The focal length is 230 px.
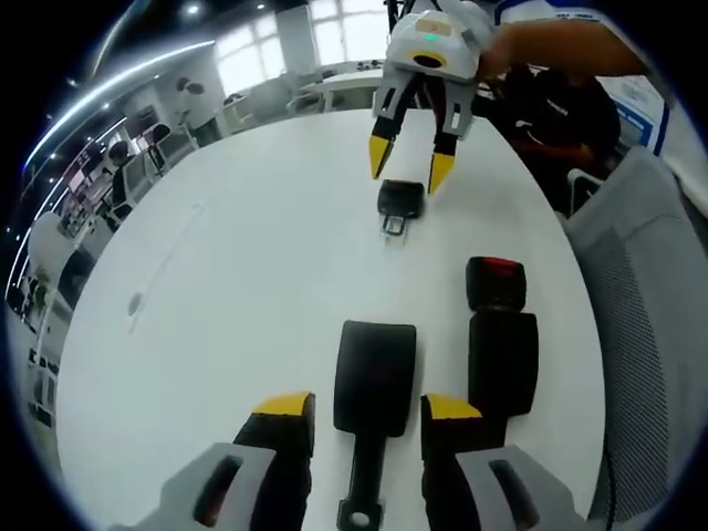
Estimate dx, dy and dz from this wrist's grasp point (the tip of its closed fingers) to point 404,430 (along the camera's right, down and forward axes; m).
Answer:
(0.023, 0.037, 0.012)

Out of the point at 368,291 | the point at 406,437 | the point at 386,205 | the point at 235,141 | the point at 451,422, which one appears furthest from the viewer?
the point at 235,141

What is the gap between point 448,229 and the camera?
0.786 feet

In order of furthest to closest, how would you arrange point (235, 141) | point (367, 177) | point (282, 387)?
point (235, 141)
point (367, 177)
point (282, 387)

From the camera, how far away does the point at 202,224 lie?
1.008 feet

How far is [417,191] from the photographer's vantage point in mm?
247

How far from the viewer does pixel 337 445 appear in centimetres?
13.8

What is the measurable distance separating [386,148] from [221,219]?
258 millimetres

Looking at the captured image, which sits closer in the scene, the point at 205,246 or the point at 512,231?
the point at 512,231

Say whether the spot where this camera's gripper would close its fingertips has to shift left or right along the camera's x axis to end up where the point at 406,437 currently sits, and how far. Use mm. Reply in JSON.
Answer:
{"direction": "right", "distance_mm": 27}

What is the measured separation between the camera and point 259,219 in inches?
11.23

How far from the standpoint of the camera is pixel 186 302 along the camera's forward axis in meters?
0.222

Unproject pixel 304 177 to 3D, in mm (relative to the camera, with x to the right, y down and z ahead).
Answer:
(-91, -162, 332)

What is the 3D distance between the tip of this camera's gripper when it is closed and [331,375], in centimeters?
6.2

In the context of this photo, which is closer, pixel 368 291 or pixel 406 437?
pixel 406 437

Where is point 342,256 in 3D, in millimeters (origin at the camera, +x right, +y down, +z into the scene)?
(-21, -26, 232)

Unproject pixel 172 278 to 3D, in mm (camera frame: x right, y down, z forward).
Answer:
(-267, -5, 249)

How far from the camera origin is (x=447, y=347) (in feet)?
0.560

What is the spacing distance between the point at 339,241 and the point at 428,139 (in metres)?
0.311

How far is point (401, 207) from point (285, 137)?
0.431m

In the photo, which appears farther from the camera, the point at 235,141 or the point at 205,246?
the point at 235,141

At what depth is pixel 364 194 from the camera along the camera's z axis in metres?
0.289

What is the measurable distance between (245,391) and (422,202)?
0.259 meters

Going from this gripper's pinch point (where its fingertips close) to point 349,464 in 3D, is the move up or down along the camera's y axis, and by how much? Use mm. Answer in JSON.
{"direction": "down", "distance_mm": 70}

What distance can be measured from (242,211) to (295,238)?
0.124 m

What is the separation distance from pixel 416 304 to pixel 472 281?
0.169 ft

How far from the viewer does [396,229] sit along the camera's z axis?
0.798 ft
